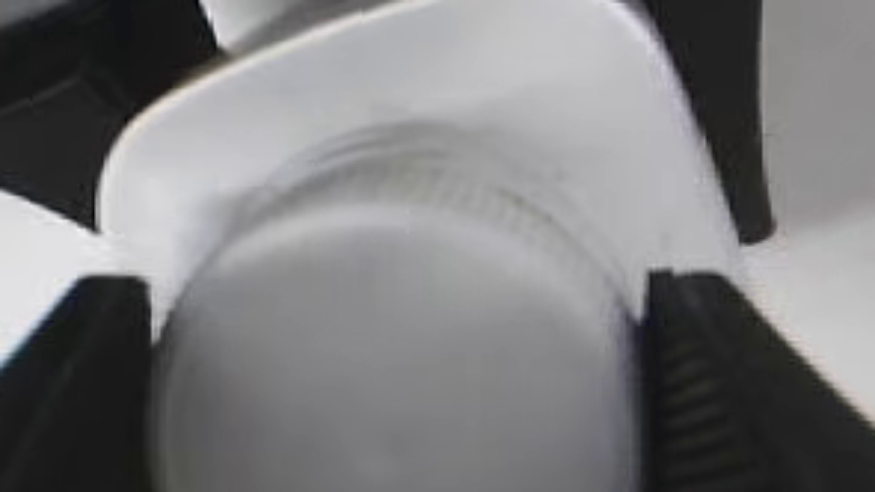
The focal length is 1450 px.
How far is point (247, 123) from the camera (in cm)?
12.7
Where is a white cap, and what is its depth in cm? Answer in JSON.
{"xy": [395, 449], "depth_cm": 10.0}
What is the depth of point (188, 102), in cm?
12.8
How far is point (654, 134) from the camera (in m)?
0.124
